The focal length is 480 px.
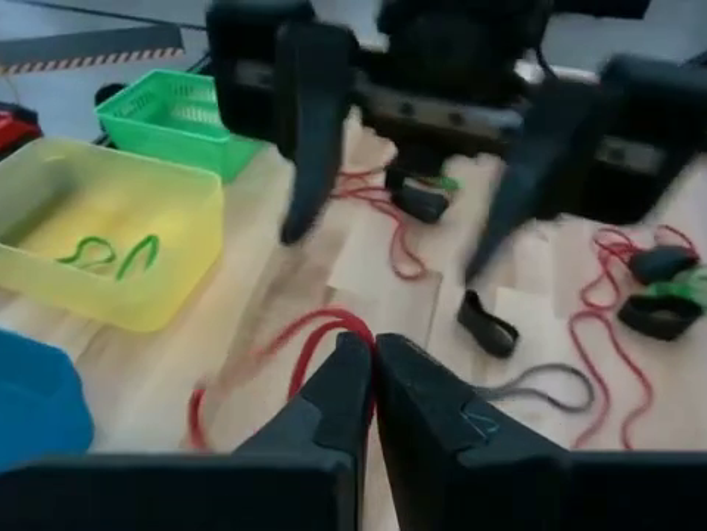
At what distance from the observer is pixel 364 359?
9.1 cm

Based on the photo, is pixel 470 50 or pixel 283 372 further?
pixel 283 372

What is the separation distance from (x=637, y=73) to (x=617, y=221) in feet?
0.20

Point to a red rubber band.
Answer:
(315,332)

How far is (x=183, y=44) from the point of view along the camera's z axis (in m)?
2.76

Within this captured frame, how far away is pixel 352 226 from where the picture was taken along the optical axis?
17.11 inches

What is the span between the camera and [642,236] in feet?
1.45

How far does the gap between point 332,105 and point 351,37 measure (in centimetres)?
2.8

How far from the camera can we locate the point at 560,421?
310 mm

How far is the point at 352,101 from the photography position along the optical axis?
0.19 meters

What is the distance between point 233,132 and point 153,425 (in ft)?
0.63

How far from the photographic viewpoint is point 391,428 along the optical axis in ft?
0.28

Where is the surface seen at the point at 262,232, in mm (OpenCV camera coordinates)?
(-81, -30, 423)

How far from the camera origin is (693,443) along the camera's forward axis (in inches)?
11.98

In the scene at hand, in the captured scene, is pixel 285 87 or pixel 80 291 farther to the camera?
pixel 80 291

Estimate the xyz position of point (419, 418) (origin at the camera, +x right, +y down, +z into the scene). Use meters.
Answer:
(0.009, 0.022, 0.069)

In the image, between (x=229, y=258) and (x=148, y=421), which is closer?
(x=148, y=421)

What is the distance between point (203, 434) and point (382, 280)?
178mm
